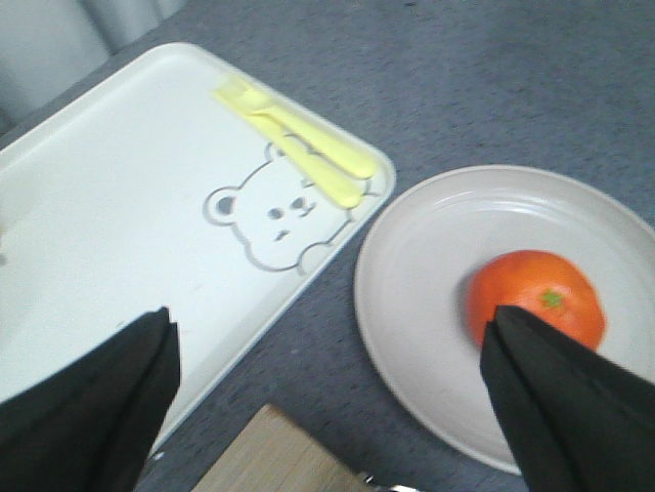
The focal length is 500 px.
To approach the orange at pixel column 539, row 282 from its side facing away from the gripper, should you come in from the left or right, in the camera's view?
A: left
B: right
B
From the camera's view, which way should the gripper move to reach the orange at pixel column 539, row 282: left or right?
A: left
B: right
B
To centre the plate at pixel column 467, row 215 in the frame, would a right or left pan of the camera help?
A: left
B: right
B
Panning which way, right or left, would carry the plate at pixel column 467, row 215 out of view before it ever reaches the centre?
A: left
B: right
A
